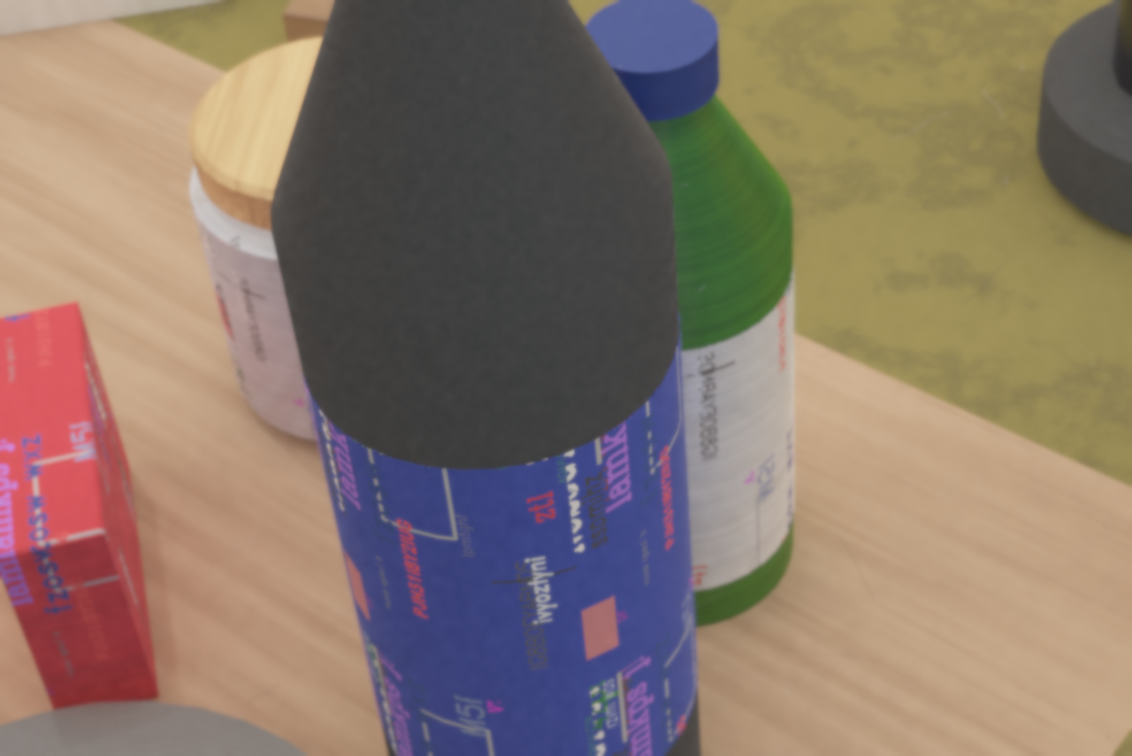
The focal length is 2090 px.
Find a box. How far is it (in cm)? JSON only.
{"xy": [70, 516], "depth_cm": 50.8}
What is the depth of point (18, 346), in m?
0.56
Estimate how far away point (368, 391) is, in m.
0.38
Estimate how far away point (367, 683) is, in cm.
54.6
